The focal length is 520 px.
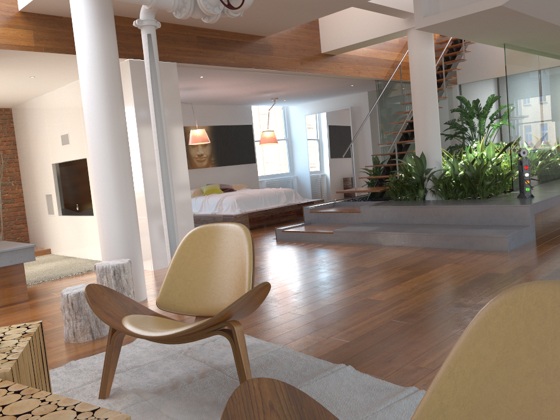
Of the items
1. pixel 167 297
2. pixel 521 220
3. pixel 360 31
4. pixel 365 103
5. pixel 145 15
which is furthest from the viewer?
pixel 365 103

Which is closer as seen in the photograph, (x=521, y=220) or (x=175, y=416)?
(x=175, y=416)

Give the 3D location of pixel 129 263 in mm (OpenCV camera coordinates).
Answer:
(-1131, 397, 3902)

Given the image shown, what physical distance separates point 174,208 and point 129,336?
3.26 ft

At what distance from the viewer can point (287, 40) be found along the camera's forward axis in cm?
717

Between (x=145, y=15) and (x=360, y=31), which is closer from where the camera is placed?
(x=145, y=15)

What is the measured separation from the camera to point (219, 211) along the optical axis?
28.9 feet

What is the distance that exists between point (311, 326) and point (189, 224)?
3038mm

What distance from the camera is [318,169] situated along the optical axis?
12.1 meters

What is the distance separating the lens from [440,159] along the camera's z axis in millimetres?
6789

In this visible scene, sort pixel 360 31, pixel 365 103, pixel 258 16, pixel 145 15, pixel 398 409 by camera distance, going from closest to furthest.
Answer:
1. pixel 398 409
2. pixel 145 15
3. pixel 258 16
4. pixel 360 31
5. pixel 365 103

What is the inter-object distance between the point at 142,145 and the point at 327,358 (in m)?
3.63

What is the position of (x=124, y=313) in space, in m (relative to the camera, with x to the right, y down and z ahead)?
(-0.75, 0.50, 2.51)

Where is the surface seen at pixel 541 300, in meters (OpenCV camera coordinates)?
(0.55, 0.19, 1.11)

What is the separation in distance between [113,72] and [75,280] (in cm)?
247

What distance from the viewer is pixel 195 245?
2875mm

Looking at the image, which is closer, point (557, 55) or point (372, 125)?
point (557, 55)

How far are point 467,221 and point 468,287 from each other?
2133 mm

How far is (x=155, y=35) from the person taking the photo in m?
3.79

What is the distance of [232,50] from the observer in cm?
647

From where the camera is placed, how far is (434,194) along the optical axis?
6679mm

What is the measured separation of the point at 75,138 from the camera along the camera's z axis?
6.59 m

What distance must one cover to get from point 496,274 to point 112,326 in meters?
3.07
